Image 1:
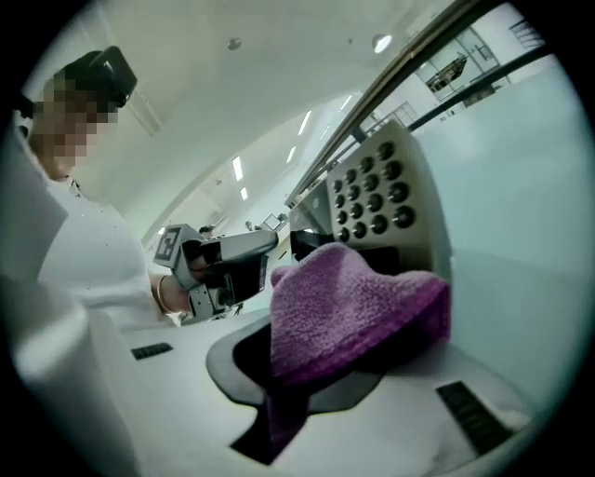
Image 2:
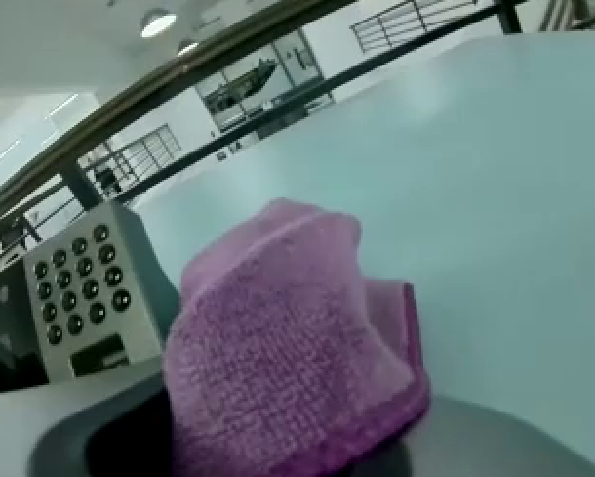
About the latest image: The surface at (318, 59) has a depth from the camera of 649.2 centimetres.
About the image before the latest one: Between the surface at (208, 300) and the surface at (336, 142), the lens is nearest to the surface at (208, 300).
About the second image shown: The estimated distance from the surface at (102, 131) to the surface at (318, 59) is 722.2 centimetres.
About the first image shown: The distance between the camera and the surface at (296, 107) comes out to 204.4 centimetres.
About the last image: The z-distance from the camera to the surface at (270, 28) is 56.7 centimetres.
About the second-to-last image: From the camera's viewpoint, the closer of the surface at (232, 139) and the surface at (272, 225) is the surface at (232, 139).
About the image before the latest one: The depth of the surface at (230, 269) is 18.6 centimetres.
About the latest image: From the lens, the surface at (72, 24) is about 258.7 centimetres away.
